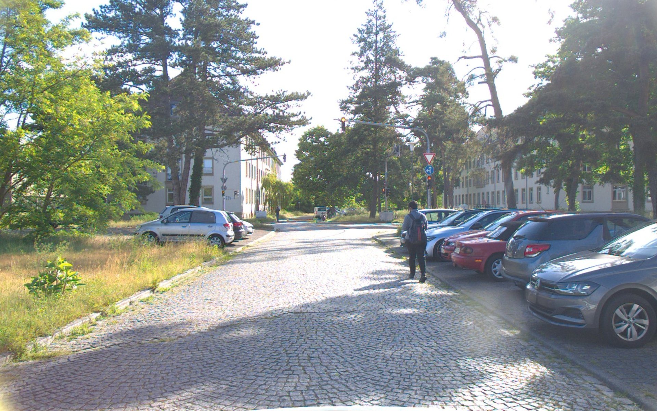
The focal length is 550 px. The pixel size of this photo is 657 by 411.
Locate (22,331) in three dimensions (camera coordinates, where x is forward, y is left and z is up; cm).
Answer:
(642, 362, -143)

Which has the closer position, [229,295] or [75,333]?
[75,333]

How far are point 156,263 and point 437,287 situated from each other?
25.3 ft

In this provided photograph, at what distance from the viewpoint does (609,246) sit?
7.61 meters

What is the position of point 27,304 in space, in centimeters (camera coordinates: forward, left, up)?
(771, 428, -137)

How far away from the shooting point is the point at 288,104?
4347cm

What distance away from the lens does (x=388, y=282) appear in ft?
37.9

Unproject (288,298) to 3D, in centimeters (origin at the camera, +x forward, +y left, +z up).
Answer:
(941, 77, -156)

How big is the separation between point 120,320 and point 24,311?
4.28ft

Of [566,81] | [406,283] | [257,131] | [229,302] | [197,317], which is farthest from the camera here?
[257,131]

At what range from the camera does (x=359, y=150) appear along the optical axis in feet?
204

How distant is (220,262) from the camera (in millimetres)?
16757

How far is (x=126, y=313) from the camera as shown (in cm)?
854

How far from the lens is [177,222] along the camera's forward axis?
21.0m

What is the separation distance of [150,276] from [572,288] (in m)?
7.90

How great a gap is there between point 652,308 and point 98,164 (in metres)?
21.8

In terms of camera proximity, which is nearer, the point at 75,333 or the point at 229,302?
the point at 75,333

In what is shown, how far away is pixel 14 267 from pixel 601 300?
13.4m

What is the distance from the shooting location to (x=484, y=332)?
7080 millimetres

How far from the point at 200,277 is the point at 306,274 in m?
2.50

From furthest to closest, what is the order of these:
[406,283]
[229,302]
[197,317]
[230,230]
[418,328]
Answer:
[230,230] → [406,283] → [229,302] → [197,317] → [418,328]

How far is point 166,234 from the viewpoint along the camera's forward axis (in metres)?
20.8

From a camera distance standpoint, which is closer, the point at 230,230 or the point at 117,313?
the point at 117,313
